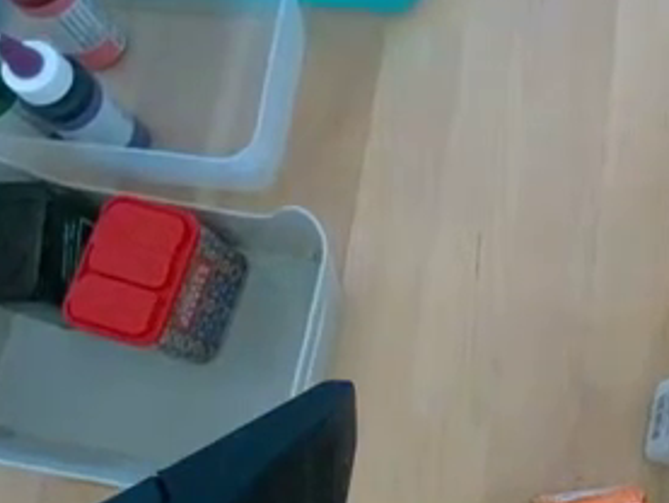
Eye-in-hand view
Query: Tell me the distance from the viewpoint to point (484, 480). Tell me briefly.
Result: 0.404 m.
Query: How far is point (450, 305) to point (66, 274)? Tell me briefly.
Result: Somewhere around 0.193 m.
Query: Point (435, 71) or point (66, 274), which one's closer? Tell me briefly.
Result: Point (66, 274) is closer.
